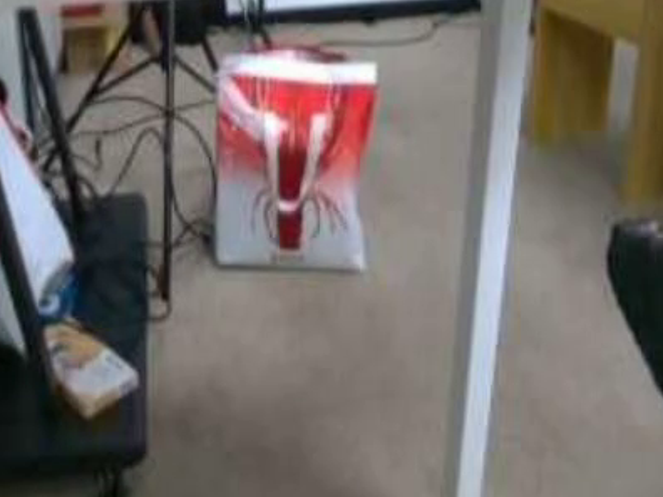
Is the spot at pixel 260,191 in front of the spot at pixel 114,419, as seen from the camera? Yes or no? no
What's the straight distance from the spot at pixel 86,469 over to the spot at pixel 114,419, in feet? Roughly 0.2 ft in a straight line.
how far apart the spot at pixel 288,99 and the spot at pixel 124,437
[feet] Somewhere around 2.0 ft.
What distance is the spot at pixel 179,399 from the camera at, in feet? Around 4.2 ft.
